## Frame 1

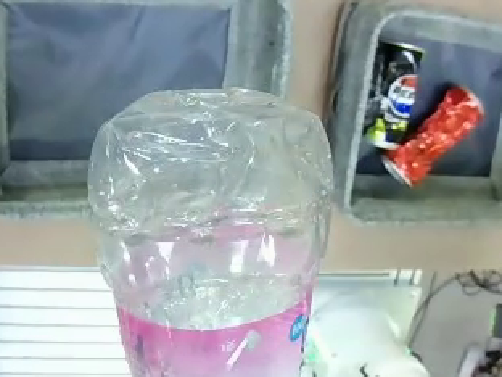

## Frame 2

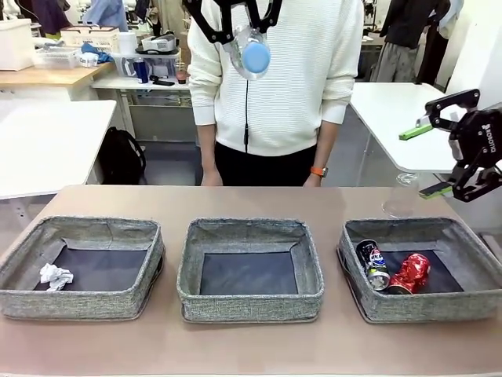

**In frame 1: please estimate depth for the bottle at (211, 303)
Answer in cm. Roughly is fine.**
Roughly 9cm.

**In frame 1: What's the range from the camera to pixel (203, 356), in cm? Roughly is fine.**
Roughly 9cm.

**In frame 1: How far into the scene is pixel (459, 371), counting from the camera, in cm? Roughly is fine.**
Roughly 212cm.

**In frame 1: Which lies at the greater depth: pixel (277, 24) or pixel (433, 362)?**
Pixel (433, 362).

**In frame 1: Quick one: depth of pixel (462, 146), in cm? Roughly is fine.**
Roughly 69cm.

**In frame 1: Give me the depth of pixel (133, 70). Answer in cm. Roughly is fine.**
Roughly 55cm.

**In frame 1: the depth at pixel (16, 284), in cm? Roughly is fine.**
Roughly 75cm.

